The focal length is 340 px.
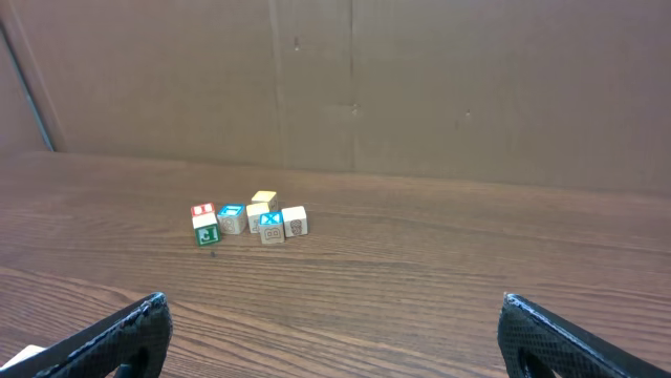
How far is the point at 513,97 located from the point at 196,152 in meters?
0.63

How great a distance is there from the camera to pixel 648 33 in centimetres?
44.4

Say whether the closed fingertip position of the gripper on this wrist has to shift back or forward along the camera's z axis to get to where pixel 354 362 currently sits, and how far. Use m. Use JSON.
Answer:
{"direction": "forward", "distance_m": 0.193}

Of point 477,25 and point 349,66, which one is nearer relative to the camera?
point 477,25

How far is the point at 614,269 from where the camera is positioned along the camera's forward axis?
376 millimetres

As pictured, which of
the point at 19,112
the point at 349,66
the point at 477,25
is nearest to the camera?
the point at 477,25

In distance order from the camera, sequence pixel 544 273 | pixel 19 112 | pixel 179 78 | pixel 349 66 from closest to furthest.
pixel 544 273 < pixel 349 66 < pixel 179 78 < pixel 19 112

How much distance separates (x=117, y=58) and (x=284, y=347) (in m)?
0.72

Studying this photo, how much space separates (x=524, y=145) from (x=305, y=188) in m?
0.37

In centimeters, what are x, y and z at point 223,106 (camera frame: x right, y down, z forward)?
(-21.9, -16.3, 68.3)

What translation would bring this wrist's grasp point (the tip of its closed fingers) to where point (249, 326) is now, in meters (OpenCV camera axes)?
(-0.081, 0.099, 0.233)

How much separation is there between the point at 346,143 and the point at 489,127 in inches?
9.58

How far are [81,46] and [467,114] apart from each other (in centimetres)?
81.9

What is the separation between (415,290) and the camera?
36.1 centimetres

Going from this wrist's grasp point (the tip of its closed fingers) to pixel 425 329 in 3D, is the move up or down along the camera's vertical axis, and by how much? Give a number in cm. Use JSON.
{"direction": "down", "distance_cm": 9.7}

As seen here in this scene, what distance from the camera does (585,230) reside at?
44.5cm

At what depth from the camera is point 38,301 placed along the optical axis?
371 mm

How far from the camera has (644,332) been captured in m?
0.30

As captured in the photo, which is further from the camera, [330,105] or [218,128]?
[218,128]

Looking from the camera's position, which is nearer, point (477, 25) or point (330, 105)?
point (477, 25)

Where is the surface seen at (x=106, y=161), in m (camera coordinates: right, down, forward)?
(-0.525, -0.061, 0.783)

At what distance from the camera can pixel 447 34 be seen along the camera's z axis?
1.680 feet

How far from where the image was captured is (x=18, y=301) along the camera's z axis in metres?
0.37

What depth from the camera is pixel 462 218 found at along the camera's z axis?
0.49 metres

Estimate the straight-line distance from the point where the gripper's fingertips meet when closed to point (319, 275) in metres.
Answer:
0.30

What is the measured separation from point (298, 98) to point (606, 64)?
472mm

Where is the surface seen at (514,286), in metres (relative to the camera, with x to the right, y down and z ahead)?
(0.193, 0.105, 0.360)
